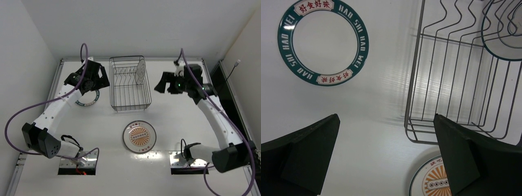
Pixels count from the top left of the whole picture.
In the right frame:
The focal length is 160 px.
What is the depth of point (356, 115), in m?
0.37
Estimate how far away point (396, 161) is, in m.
0.40
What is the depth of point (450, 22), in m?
0.37
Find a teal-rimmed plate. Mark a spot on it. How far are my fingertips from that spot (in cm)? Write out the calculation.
Where the fingertips would meet: pixel (385, 118), depth ≈ 14.9 cm
Teal-rimmed plate: pixel (322, 40), depth ≈ 33.8 cm
Forward = object depth − fingertip depth = 33.8 − 14.9 = 18.9 cm
Right of the fingertips ≈ -14.4 cm
Down from the fingertips ≈ -14.0 cm
Total distance = √(forward² + right² + down²) = √(18.9² + (-14.4)² + (-14.0)²) = 27.6 cm
